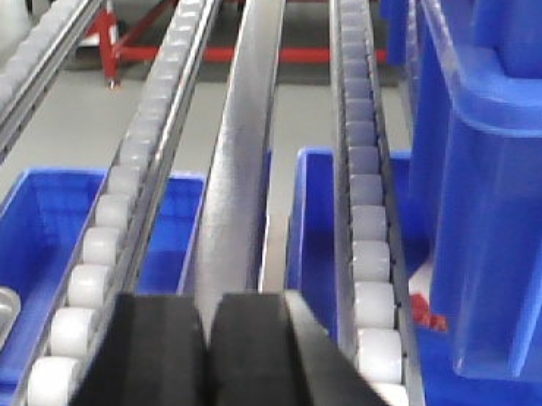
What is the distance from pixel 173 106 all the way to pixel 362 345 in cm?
31.3

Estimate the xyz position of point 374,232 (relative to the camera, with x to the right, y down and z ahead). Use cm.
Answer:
(6.3, 1.8, 45.9)

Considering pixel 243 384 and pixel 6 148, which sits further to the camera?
pixel 6 148

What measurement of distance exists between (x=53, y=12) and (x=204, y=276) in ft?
1.551

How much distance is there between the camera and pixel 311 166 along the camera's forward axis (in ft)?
3.472

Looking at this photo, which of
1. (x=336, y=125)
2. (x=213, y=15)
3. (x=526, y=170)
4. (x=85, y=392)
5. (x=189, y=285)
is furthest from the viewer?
(x=213, y=15)

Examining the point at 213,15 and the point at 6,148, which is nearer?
the point at 6,148

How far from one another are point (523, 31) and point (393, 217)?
0.232 m

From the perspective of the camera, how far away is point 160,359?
3.77 inches

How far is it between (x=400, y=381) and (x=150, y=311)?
27.4 centimetres

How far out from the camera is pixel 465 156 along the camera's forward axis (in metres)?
0.342

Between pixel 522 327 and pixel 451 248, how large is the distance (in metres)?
0.056

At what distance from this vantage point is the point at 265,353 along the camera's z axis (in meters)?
0.101

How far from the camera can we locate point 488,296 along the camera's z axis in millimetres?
352

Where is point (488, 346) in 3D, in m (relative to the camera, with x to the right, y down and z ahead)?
(0.105, 0.069, 0.374)

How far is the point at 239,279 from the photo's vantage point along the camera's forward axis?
0.433m

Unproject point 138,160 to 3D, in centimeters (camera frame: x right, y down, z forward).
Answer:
(-9.6, -3.1, 52.1)

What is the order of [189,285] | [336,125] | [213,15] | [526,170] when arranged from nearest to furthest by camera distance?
[526,170] → [189,285] → [336,125] → [213,15]

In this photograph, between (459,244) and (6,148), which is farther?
(6,148)

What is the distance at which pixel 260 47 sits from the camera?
0.690m

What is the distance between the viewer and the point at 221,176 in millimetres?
504

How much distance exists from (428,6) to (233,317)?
27.8 cm

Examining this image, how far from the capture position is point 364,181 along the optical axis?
503 millimetres
